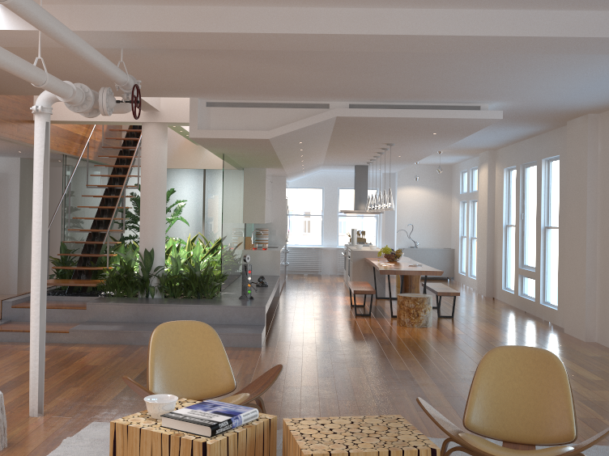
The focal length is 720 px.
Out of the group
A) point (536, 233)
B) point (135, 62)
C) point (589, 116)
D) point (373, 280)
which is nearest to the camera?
point (135, 62)

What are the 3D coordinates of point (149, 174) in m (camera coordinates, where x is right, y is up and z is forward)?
(-1.95, 0.68, 8.97)

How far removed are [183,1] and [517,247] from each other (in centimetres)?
855

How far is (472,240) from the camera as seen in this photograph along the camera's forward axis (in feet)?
50.2

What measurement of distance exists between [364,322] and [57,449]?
236 inches

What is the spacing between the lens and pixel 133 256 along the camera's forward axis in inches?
362

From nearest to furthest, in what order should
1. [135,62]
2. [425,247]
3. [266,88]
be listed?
1. [135,62]
2. [266,88]
3. [425,247]

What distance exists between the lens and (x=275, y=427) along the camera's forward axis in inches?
129

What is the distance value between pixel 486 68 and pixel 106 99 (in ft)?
10.3

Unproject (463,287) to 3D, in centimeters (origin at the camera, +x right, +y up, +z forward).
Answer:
(332, -124, 1511)

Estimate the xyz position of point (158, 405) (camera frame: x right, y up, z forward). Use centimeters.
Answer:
(-64, -78, 315)

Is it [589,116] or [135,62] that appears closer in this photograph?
[135,62]

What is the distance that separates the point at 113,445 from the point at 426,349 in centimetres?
522

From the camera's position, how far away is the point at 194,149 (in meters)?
13.2

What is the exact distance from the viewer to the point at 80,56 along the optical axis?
430 centimetres

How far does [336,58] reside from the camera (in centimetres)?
577

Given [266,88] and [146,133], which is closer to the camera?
[266,88]

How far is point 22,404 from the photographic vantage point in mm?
5284

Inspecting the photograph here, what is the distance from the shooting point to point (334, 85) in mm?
6947

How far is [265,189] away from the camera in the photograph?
12.7 meters

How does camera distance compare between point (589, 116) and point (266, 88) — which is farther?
point (589, 116)

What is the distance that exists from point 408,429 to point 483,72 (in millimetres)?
3986

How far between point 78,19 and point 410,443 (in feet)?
11.3
